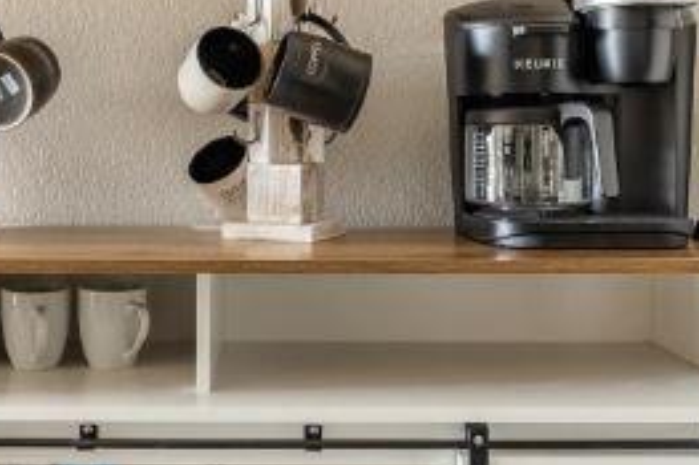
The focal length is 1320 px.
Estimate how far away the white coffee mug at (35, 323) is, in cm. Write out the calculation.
Edges: (35, 286), (35, 373)
Actual span ≈ 12.9 cm
Span in the image = 373 - 286 = 87 px
Depth = focal length * actual span / span in the image = 1320 * 12.9 / 87 = 195.7 cm
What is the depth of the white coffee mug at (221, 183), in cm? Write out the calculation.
Edges: (224, 133), (224, 222)
Actual span ≈ 13.7 cm
Span in the image = 222 - 133 = 89 px
Depth = focal length * actual span / span in the image = 1320 * 13.7 / 89 = 203.2 cm
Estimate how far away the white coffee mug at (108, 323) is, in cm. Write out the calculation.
Edges: (113, 285), (113, 372)
Actual span ≈ 13.1 cm
Span in the image = 372 - 285 = 87 px
Depth = focal length * actual span / span in the image = 1320 * 13.1 / 87 = 198.8 cm
